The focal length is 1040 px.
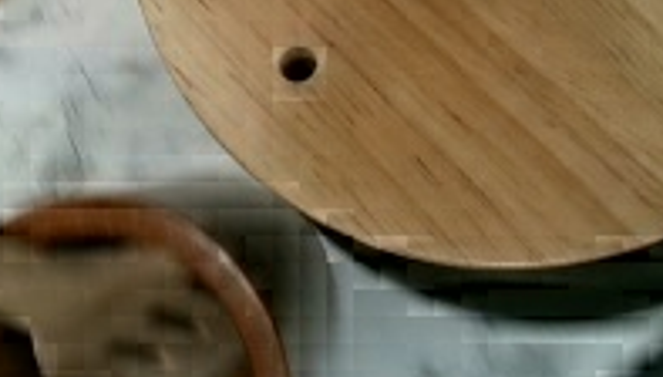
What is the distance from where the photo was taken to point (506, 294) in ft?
0.793

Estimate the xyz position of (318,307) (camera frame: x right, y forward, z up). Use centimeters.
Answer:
(-0.5, 38.1, -4.3)

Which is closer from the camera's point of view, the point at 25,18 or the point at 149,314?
the point at 149,314

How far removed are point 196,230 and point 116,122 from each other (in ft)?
0.516

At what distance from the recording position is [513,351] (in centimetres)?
37.8

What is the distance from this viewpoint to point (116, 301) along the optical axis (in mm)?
273

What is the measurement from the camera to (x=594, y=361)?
37.8 centimetres

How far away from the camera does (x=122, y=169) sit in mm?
384

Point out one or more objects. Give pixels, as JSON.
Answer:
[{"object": "lid", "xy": [516, 79]}]

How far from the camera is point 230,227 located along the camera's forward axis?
381mm

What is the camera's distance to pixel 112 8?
38.2cm

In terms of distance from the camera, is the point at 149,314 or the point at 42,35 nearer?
the point at 149,314

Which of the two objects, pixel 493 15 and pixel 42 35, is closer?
pixel 493 15

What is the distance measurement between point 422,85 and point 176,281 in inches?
5.40

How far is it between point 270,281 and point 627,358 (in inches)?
5.12

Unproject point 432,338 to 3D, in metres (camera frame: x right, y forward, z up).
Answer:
(0.036, 0.379, -0.054)

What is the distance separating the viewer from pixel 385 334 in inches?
14.96

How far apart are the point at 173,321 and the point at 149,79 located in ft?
0.334
